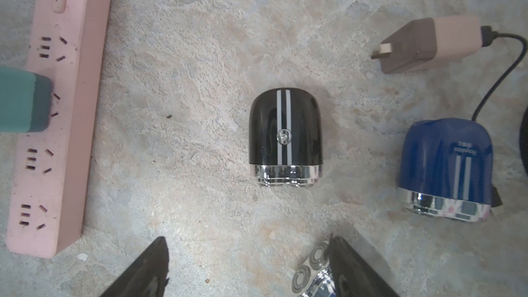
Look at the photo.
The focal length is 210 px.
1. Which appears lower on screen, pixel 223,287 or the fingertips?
Pixel 223,287
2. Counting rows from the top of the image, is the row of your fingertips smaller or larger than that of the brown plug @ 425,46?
Larger
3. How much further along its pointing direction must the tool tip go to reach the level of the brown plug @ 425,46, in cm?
8.7 cm
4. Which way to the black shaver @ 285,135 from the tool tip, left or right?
Right
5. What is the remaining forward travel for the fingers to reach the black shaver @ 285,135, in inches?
2.8 in
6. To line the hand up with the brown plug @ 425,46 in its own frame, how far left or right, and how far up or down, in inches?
Right 4.7 in and up 2.7 in
